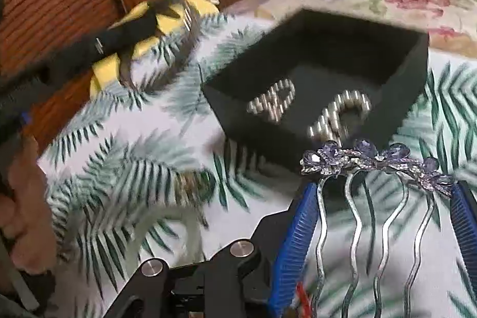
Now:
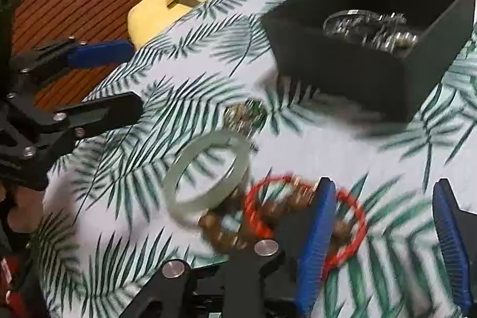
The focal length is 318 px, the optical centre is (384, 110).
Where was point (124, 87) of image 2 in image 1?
[84, 139]
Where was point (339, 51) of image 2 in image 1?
[276, 132]
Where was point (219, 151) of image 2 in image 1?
[173, 223]
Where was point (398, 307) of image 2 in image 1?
out of view
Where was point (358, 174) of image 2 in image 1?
hidden
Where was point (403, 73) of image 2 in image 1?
hidden
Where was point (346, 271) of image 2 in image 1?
out of view
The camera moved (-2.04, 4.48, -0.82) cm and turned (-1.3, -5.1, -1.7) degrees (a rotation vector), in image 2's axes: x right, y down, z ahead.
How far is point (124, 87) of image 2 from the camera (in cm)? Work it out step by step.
In image 1: (84, 139)
Lens distortion: too large to triangulate
Depth by eye ~ 28.5 cm
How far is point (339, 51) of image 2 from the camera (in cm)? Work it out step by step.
In image 1: (276, 132)
Lens distortion: small
With the camera's turn undone = (276, 132) rotated by (1.3, 5.1, 1.7) degrees = (306, 122)
Parallax in y = 122 - 51 = 71 px
Pixels from centre = 122 - 110 = 12 px
Depth = (focal length * move down - pixels from centre * move ahead) / parallax = (318 * 4.48 - 12 * (-0.82)) / 71 = (1424.64 - (-9.84)) / 71 = 1434.48 / 71 = 20.2 cm
